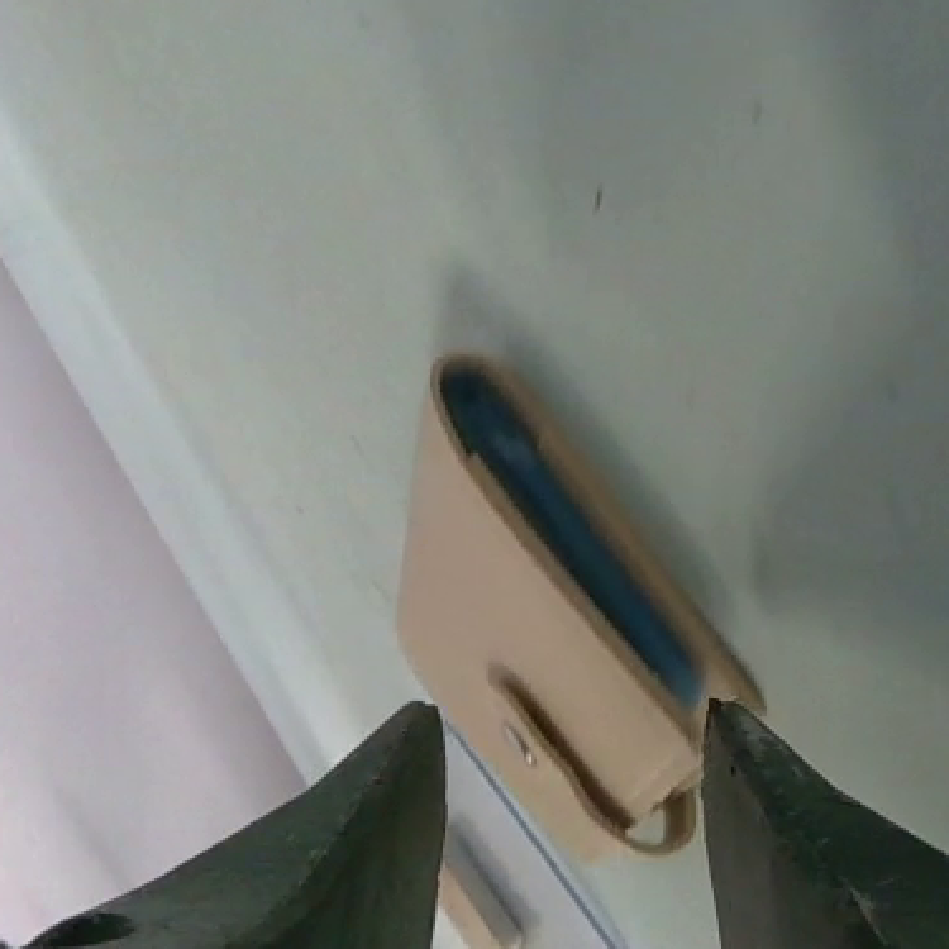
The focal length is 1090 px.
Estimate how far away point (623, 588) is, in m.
0.169
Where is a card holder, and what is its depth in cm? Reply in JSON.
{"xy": [573, 661], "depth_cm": 17.6}
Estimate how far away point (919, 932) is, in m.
0.071
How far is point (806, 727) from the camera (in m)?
0.157
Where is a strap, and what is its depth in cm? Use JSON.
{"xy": [535, 735], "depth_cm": 20.2}
